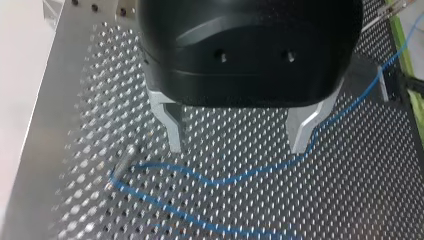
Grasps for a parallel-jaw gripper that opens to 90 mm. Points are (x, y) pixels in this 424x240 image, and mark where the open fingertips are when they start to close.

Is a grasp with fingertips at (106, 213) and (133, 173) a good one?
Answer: No

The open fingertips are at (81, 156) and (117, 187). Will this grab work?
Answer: No

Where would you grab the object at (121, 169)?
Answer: [[113, 154], [136, 173]]

